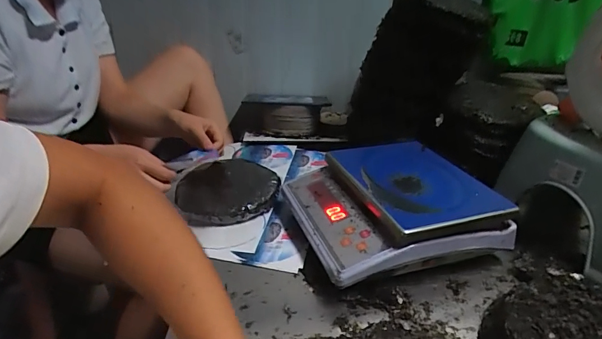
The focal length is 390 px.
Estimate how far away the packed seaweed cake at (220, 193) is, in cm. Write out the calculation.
Edges: (174, 194), (279, 190)
True span ~ 20.1 cm
Span in pixels = sqrt((279 - 174)**2 + (194 - 190)**2) = 105 px
Depth = focal length * true span / span in pixels = 390 * 20.1 / 105 = 74.7 cm
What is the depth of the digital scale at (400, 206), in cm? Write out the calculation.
Edges: (314, 252), (516, 205)
True span ~ 34.2 cm
Span in pixels = sqrt((516 - 314)**2 + (252 - 205)**2) = 207 px
Depth = focal length * true span / span in pixels = 390 * 34.2 / 207 = 64.4 cm
